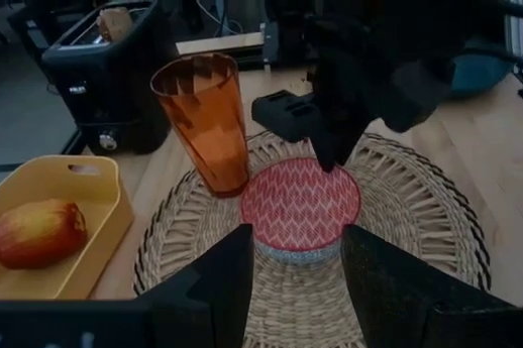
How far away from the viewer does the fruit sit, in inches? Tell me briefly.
Maybe 13.8 inches.

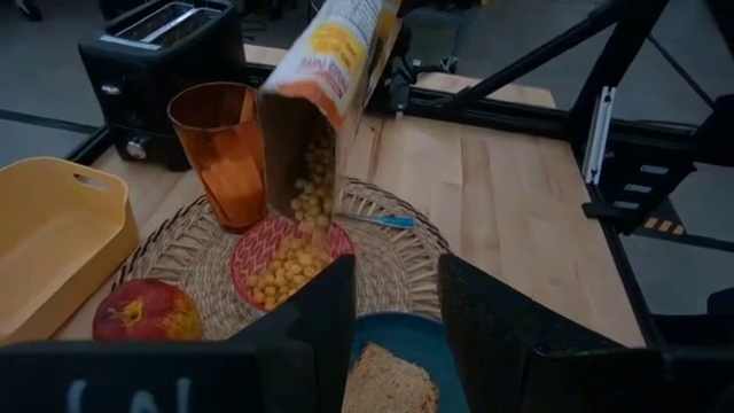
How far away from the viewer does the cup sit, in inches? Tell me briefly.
Maybe 15.7 inches.

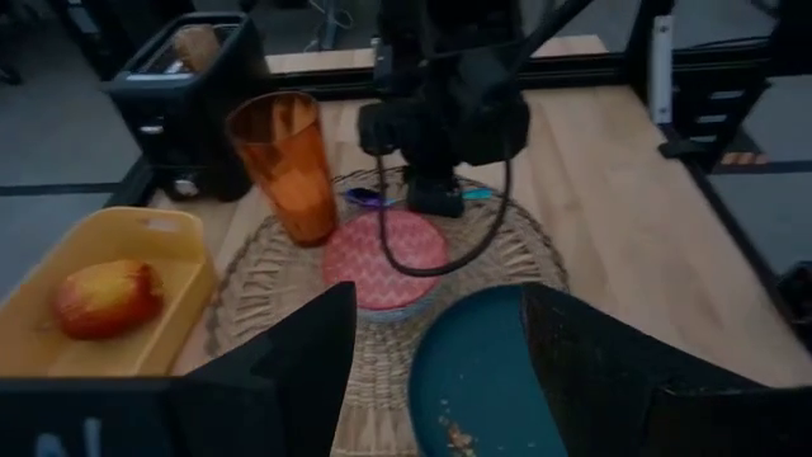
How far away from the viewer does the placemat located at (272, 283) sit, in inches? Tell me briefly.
Maybe 18.0 inches.

